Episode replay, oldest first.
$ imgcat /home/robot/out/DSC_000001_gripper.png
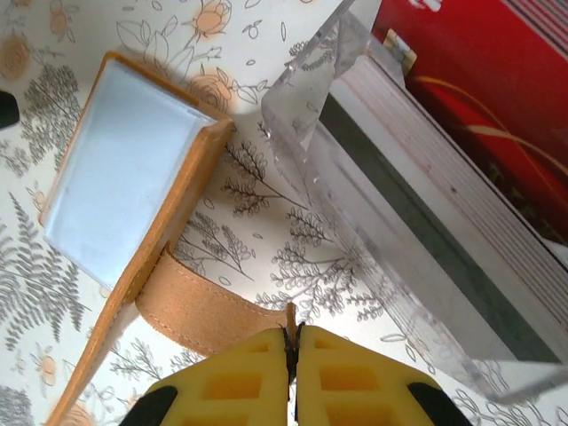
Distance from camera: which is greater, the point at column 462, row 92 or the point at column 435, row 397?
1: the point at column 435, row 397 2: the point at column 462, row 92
2: the point at column 462, row 92
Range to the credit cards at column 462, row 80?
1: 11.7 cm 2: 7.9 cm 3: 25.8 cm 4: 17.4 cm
2: 7.9 cm
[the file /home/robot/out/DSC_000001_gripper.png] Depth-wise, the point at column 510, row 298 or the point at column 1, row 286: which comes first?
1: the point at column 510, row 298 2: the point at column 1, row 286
1: the point at column 510, row 298
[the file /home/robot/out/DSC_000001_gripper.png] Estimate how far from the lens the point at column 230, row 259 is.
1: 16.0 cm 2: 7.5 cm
1: 16.0 cm
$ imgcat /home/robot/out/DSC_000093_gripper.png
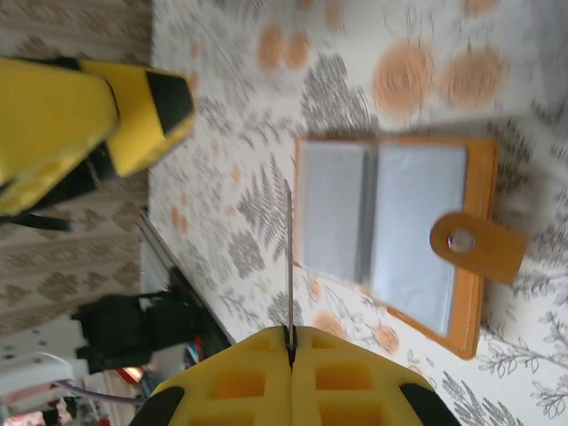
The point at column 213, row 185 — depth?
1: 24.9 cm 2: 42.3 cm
2: 42.3 cm
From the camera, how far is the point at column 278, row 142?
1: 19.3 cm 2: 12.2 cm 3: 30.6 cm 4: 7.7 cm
3: 30.6 cm
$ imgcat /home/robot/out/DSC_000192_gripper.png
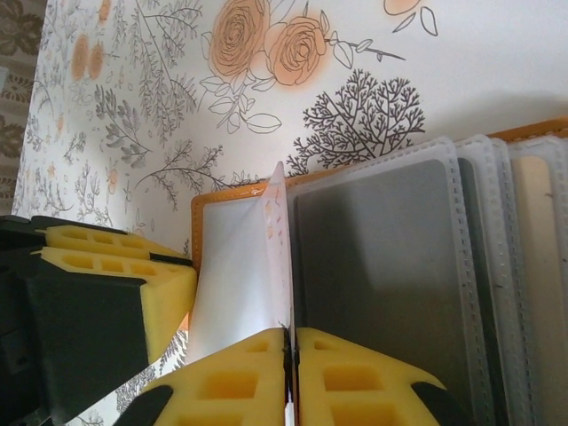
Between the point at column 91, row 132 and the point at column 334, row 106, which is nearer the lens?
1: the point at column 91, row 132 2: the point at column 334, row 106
2: the point at column 334, row 106
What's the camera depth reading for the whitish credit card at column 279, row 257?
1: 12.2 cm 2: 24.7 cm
1: 12.2 cm
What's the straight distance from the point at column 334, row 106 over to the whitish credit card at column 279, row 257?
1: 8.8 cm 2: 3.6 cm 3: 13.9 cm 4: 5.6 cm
4: 5.6 cm
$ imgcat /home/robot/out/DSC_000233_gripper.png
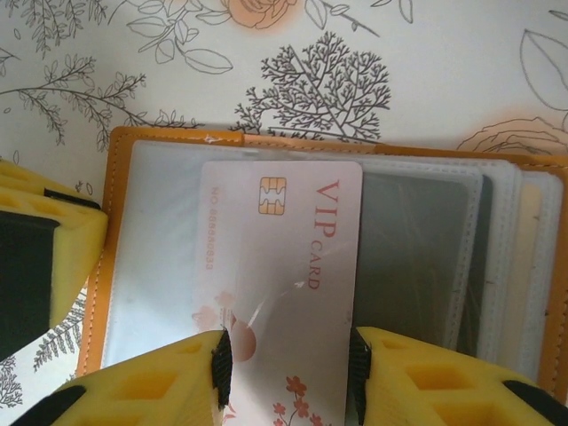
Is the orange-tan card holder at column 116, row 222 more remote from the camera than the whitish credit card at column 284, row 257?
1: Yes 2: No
1: Yes
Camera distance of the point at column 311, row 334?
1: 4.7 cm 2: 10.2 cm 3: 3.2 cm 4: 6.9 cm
2: 10.2 cm
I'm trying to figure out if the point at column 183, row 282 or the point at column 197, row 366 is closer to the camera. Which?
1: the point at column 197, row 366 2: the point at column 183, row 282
1: the point at column 197, row 366
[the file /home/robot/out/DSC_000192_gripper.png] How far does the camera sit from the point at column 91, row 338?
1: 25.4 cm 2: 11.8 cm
2: 11.8 cm
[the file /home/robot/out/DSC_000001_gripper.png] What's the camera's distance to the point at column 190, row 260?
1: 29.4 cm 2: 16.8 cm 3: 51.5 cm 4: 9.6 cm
2: 16.8 cm
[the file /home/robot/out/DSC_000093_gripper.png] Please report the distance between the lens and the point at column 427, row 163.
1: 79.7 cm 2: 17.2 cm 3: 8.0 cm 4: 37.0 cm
2: 17.2 cm
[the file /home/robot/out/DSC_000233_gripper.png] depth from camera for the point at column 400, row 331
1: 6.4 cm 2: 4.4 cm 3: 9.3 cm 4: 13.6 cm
3: 9.3 cm
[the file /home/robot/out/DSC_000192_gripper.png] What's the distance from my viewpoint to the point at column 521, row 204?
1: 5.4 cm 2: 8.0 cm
2: 8.0 cm
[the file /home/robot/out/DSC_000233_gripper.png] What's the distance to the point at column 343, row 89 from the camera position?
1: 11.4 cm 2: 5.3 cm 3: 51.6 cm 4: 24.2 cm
1: 11.4 cm
